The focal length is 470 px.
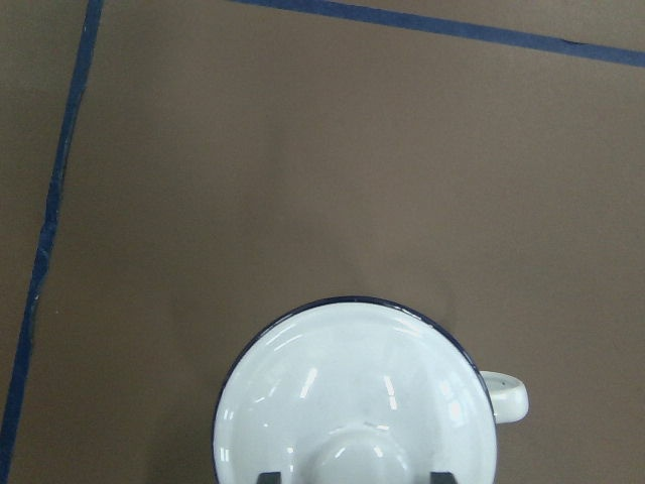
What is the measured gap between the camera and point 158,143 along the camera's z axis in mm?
290

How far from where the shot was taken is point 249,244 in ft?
0.941

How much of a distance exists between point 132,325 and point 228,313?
0.059 m

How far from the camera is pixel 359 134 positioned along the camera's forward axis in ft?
0.952

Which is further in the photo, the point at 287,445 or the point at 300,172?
the point at 300,172

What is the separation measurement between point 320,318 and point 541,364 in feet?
0.572

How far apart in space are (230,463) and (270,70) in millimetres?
224

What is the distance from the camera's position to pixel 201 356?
11.16 inches

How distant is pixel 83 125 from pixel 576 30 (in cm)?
31.5

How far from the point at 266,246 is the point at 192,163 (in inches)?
2.71

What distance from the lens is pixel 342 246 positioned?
0.287m

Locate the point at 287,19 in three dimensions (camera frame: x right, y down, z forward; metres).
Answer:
(-0.022, -0.141, 0.294)

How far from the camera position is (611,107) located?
0.953ft

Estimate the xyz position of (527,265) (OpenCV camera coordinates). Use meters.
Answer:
(0.125, 0.013, 0.286)

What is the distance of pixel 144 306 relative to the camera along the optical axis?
0.935 ft

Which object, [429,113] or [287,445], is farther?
[429,113]

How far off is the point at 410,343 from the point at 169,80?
22.2 centimetres

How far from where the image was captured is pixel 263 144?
0.952 ft

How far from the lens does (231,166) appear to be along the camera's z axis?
0.950ft

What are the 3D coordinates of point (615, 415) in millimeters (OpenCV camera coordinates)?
(177, 104, 281)
